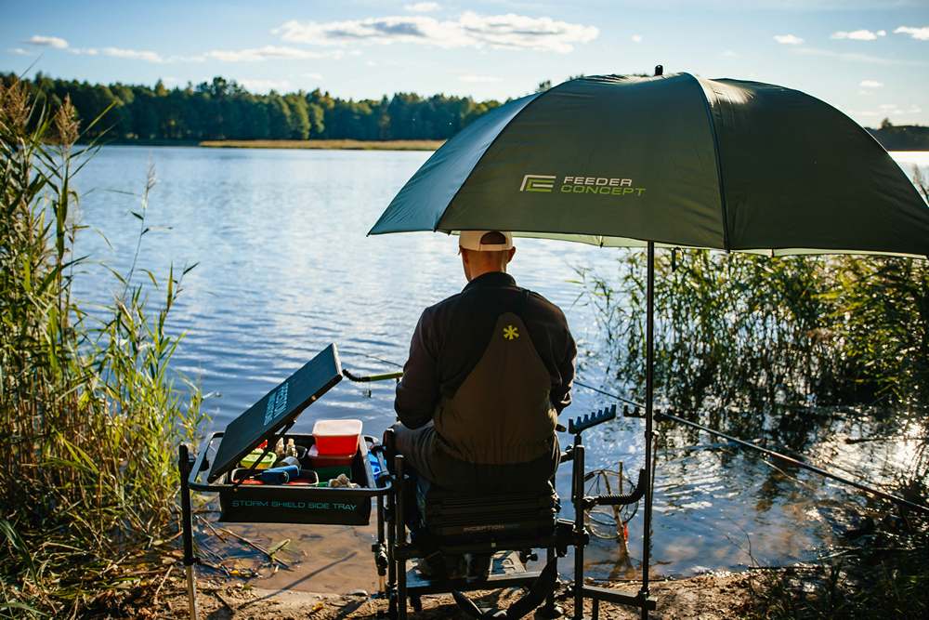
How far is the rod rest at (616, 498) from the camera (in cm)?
298.8
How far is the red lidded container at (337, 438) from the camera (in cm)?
309.8
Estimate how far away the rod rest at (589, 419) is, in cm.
301.0
